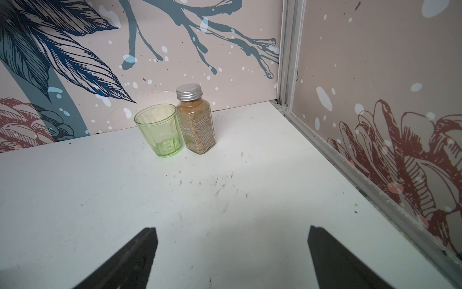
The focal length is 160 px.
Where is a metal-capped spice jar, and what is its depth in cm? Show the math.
Position in the image: (193, 108)
Edge pixels: (179, 121), (211, 116)
Size in the image = √((211 - 179)² + (121 - 116)²) = 32 px
Actual size ≈ 5.8 cm
Distance from the camera = focal length · actual size / size in the image = 160 · 5.8 / 32 = 29.0 cm
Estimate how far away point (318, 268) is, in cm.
8.4
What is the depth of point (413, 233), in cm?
23.3
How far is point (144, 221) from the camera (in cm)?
22.2
